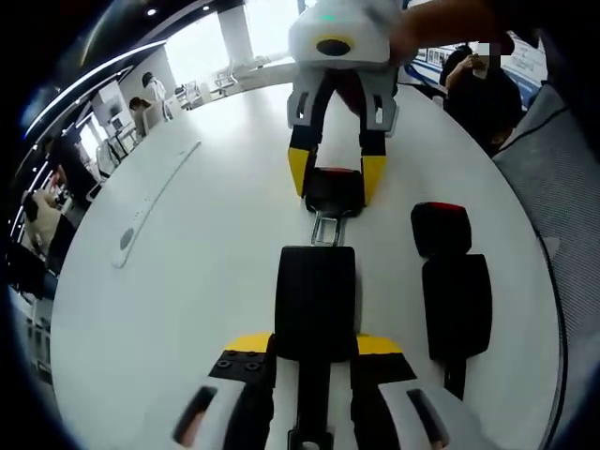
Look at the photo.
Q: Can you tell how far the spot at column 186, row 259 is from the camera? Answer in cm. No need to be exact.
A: Roughly 17 centimeters from the viewpoint.
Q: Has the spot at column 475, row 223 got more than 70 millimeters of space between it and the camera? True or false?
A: True.
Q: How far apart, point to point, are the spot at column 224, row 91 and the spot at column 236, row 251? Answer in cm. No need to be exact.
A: About 390 centimeters apart.
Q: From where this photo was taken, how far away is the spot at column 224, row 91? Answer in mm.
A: That's 2589 millimeters.
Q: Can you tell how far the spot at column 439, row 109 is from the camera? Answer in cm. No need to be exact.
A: 34 centimeters.
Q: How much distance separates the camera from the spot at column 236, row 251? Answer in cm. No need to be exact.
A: Around 17 centimeters.
